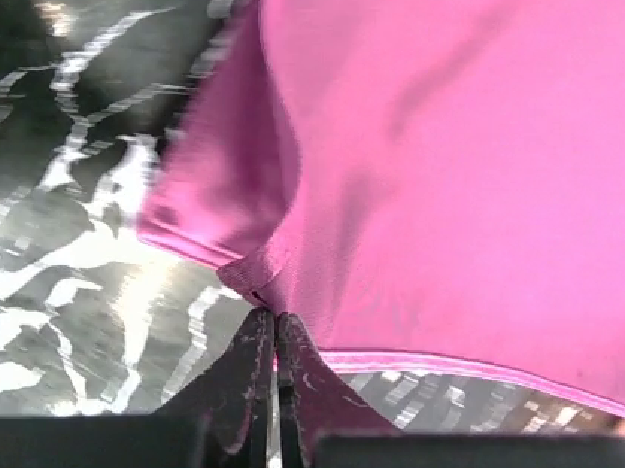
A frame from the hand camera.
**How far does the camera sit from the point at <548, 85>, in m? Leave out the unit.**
0.203

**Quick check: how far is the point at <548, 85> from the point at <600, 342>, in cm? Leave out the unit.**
19.1

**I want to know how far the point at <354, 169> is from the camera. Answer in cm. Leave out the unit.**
17.3

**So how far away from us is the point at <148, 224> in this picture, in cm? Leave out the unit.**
16.4

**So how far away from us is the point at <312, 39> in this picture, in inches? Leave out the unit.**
5.8

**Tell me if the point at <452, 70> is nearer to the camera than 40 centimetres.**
yes

